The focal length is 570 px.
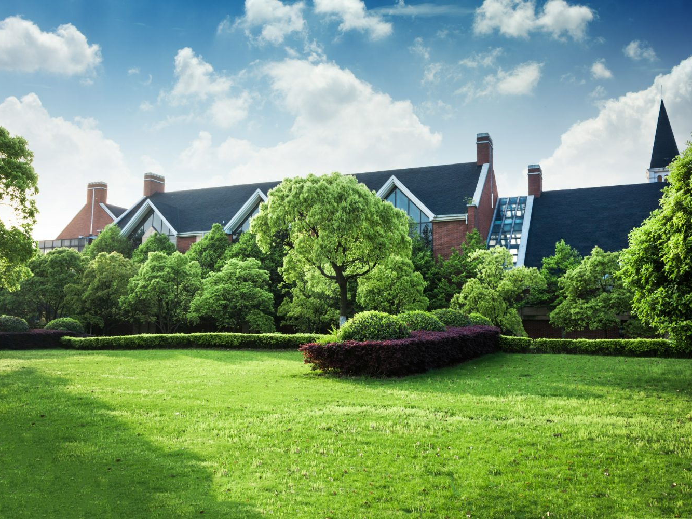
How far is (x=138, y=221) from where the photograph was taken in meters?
41.3

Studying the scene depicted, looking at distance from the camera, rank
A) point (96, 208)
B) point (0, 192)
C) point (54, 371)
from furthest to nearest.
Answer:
point (96, 208)
point (0, 192)
point (54, 371)

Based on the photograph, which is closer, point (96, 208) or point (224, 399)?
point (224, 399)

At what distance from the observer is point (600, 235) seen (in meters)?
31.9

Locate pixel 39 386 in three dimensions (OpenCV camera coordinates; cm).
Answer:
(-650, 270, 1229)

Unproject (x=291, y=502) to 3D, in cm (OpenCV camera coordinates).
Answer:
(-53, 237, 561)

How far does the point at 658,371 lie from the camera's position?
43.7 feet

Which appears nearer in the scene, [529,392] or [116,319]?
[529,392]

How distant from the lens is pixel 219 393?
37.5 feet

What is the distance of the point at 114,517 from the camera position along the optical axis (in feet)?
17.6

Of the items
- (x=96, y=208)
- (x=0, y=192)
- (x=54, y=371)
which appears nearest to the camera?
(x=54, y=371)

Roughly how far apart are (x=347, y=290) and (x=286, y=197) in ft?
24.9

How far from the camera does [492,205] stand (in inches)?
1486

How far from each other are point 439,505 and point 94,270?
30.1 m

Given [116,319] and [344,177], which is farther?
[116,319]

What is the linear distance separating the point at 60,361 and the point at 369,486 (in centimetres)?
1525

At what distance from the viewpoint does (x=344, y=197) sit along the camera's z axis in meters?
20.8

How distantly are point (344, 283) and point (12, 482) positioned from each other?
16367mm

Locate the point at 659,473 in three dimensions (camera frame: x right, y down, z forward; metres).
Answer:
(3.37, 2.30, 6.09)

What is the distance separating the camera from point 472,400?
33.7 feet

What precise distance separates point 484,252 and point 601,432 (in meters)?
17.6

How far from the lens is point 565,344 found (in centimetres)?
1887

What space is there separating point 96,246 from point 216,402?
31.2m
